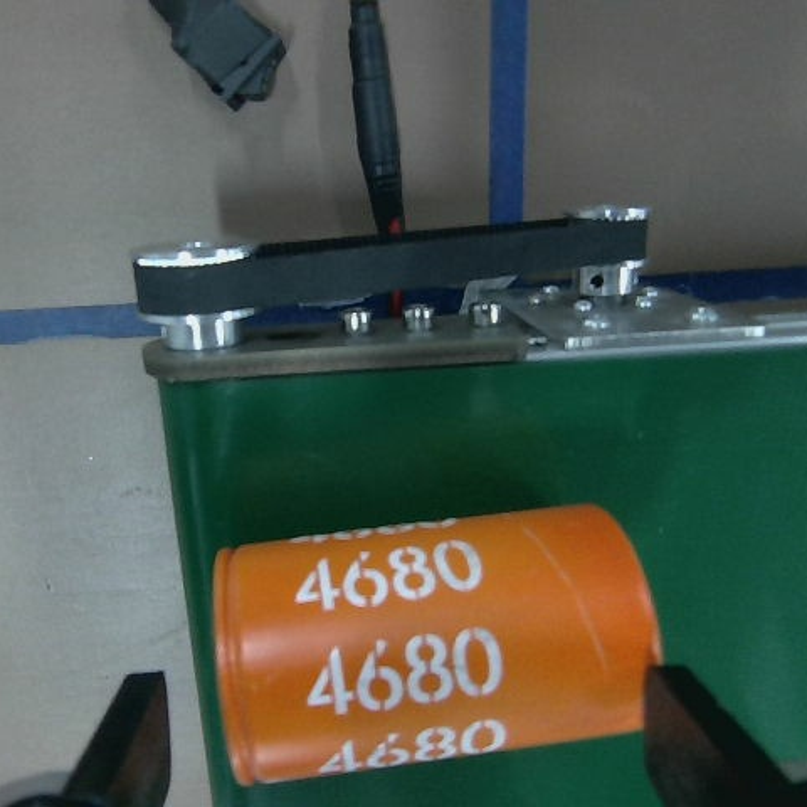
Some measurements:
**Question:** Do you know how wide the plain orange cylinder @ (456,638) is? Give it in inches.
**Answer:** 1.7 in.

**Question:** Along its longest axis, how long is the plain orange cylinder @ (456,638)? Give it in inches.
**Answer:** 3.2 in.

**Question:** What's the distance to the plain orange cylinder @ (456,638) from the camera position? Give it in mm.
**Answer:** 141 mm.

